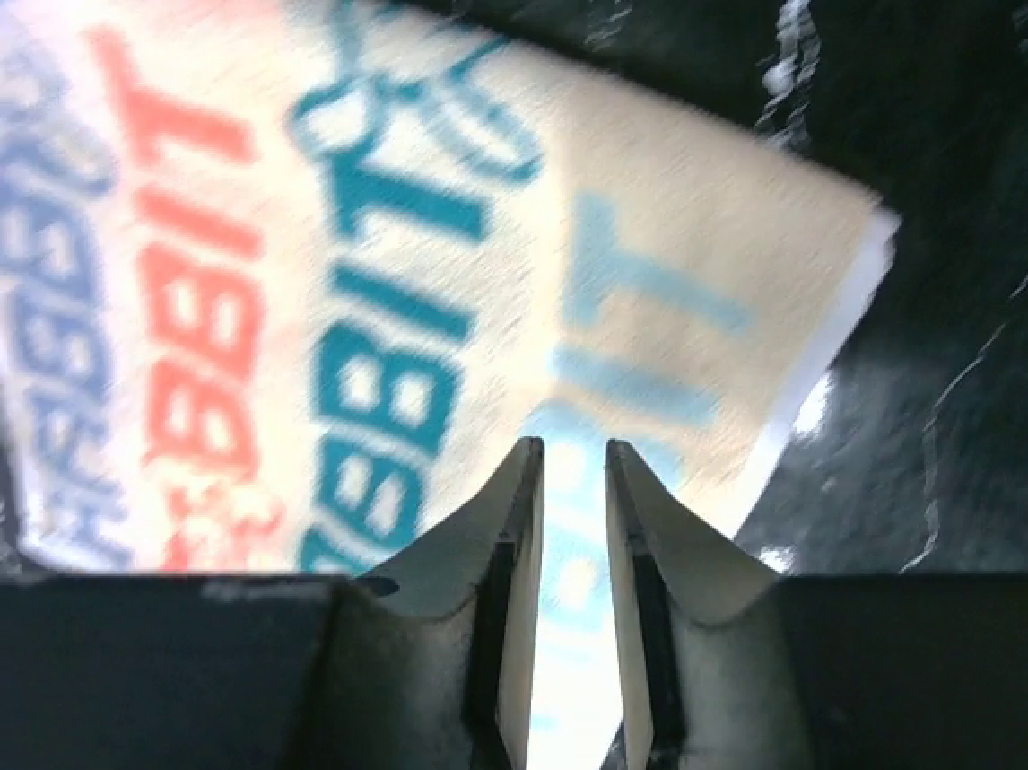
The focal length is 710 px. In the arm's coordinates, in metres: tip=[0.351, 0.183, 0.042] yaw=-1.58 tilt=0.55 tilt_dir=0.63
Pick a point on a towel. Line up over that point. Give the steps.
Towel: pixel (336, 239)
Where the gripper would land: (603, 410)
Offset right in the picture ≈ -0.068 m
Offset up in the picture ≈ 0.036 m
Picture right, in the arm's axes = (cos(yaw), sin(yaw)) = (cos(-1.58), sin(-1.58)) = (-0.009, -1.000)
Picture up, in the arm's axes = (-sin(yaw), cos(yaw)) = (1.000, -0.009)
Move = offset right × picture right + offset up × picture up = -0.068 × (-0.009, -1.000) + 0.036 × (1.000, -0.009) = (0.037, 0.068) m
New position = tip + move = (0.351, 0.183) + (0.037, 0.068) = (0.388, 0.251) m
Distance to move = √(0.037² + 0.068²) = 0.077 m
Lined up to begin with (within 0.02 m)? 0.077 ≥ 0.02, so no
